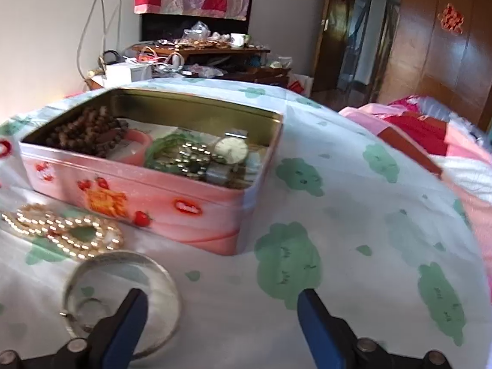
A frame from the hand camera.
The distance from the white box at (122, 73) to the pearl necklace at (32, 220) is 114 centimeters.
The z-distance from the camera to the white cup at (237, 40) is 133 centimeters.
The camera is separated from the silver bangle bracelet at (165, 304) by 13 centimeters.
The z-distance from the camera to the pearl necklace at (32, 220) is 15 centimeters.
